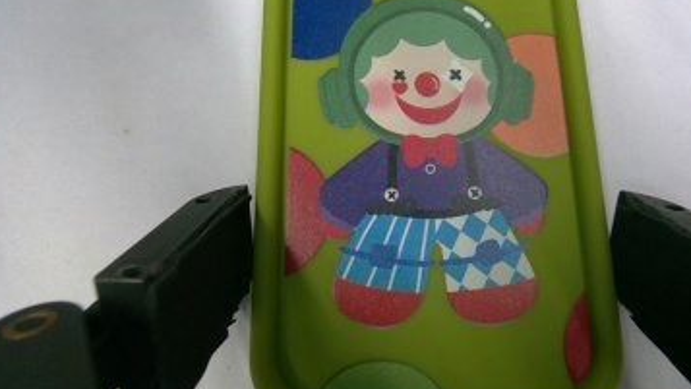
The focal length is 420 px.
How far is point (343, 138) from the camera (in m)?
0.094
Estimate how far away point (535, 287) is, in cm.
8.7
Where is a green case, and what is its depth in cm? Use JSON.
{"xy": [434, 289], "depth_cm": 8.7}
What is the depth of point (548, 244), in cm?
8.9
